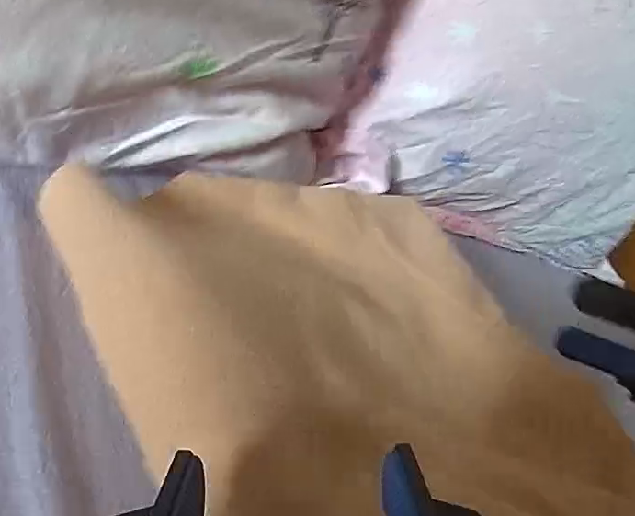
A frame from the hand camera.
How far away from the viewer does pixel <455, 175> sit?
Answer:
45.7 cm.
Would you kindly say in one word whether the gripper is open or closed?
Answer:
Open
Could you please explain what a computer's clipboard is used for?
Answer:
It temporarily holds copied or cut data so that it can be pasted elsewhere.
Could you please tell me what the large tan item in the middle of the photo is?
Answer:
A piece of cloth
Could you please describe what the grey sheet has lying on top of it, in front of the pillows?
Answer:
A tan cloth is lying on the grey sheet.
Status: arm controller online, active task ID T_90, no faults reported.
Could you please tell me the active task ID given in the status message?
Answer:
The active task ID is T_90.
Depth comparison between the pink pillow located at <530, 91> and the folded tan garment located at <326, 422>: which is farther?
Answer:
The pink pillow.
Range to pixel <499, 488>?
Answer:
19.9 cm.
